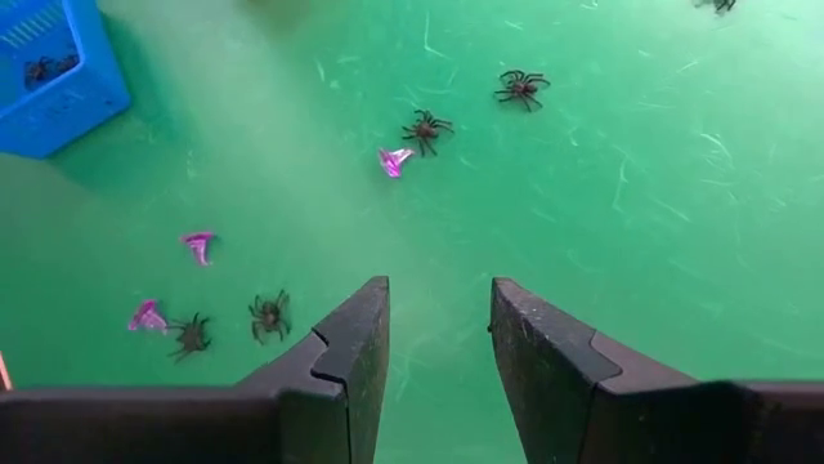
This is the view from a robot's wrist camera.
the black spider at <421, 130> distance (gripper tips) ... 19.1 cm
